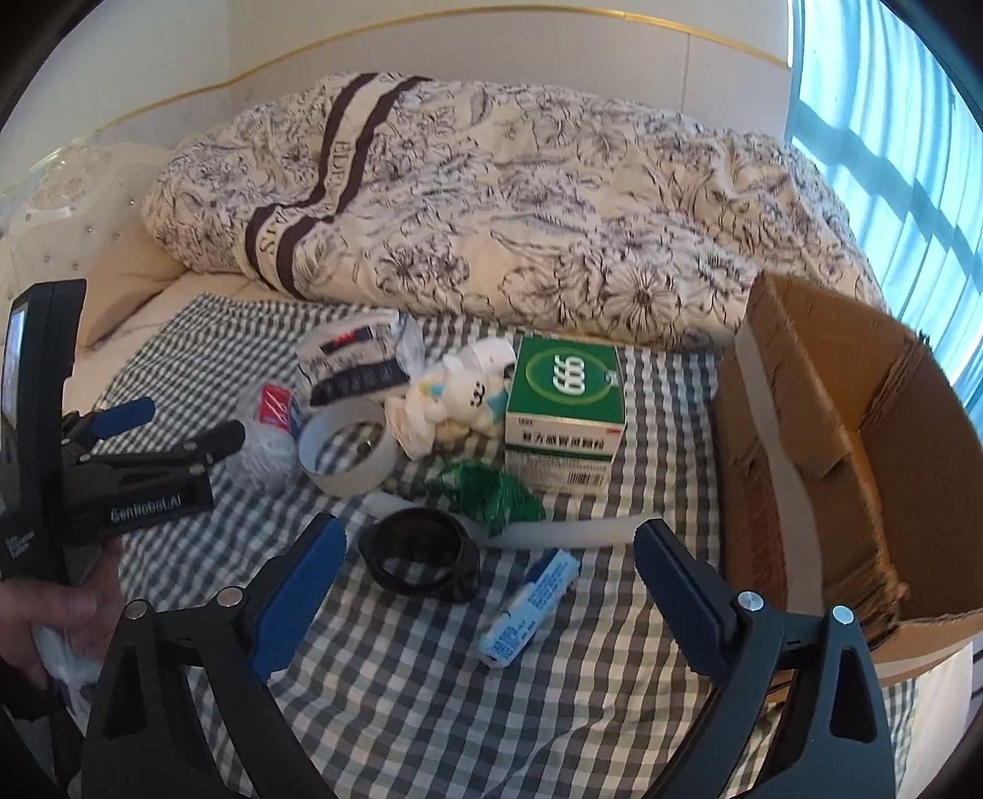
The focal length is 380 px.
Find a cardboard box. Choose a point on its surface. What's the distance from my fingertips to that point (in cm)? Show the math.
Where the fingertips would meet: at (494, 517), depth: about 12.9 cm
Cardboard box: at (564, 414), depth: about 23.1 cm
Forward = object depth - fingertip depth = 23.1 - 12.9 = 10.2 cm
Right of the fingertips: about 4.4 cm
Down from the fingertips: about -3.6 cm
Straight-line distance = sqrt(forward^2 + right^2 + down^2) = sqrt(10.2^2 + 4.4^2 + (-3.6)^2) = 11.7 cm
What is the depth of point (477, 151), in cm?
55.6
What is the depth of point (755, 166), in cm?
39.5
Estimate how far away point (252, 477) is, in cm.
26.5
